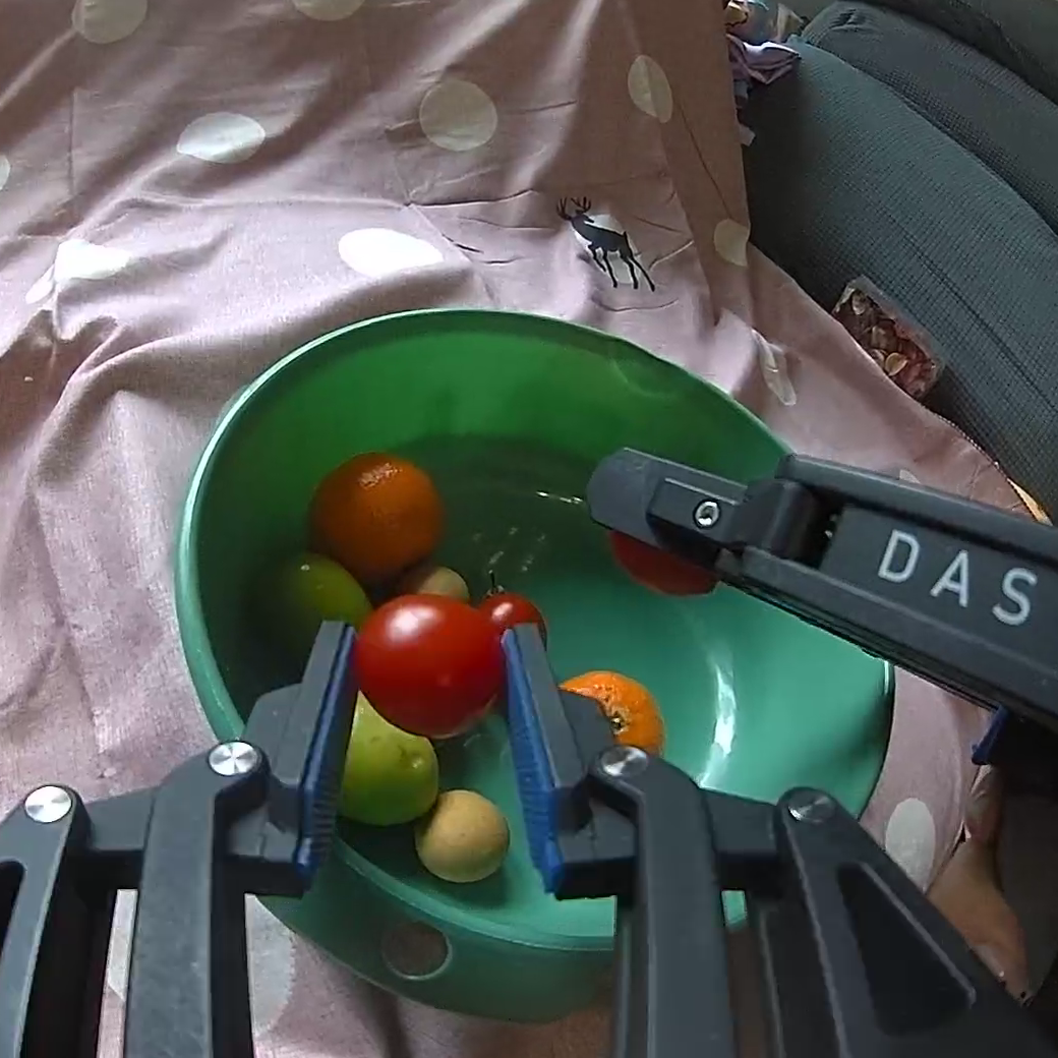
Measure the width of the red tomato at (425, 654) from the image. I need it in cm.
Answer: 2.8 cm.
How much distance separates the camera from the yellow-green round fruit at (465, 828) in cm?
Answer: 15.1 cm.
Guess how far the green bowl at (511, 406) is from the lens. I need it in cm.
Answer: 24.9 cm.
